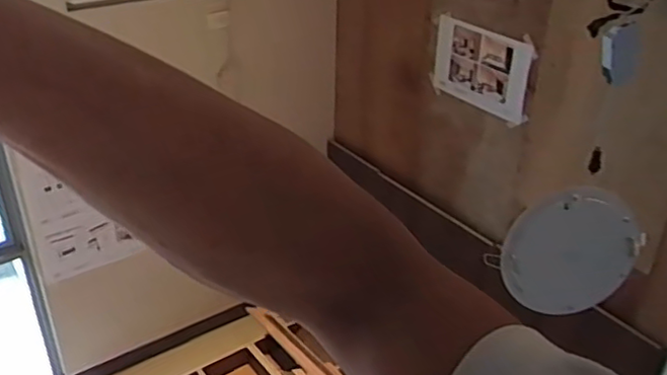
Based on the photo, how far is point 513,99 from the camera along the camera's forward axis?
255.6 cm

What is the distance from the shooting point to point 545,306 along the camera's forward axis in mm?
791

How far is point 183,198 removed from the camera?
0.284 metres

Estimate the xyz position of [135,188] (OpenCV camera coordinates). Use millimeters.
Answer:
(-84, 0, 281)

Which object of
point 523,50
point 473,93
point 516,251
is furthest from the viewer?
point 473,93

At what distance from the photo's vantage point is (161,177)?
27.9 cm

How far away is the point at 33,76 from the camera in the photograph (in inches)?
9.85

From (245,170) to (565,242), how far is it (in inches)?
21.88

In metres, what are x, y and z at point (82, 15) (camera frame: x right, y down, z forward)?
(-0.980, -0.671, 2.586)

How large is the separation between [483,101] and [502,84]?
122mm

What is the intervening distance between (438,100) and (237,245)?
2.657 m

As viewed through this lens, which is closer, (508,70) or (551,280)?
(551,280)

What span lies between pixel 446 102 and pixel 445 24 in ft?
1.068

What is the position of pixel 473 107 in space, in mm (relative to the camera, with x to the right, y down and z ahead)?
(577, -327, 2722)

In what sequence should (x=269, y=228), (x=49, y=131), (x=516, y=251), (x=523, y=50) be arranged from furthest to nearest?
(x=523, y=50) → (x=516, y=251) → (x=269, y=228) → (x=49, y=131)

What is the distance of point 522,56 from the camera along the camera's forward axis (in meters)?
2.452

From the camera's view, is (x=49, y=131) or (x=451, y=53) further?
(x=451, y=53)

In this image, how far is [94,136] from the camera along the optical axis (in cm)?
26.7

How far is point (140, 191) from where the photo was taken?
11.09 inches

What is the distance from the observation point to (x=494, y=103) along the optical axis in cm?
263.3

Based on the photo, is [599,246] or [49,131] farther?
[599,246]

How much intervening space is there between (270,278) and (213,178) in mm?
58

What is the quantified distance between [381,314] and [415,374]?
3.0cm
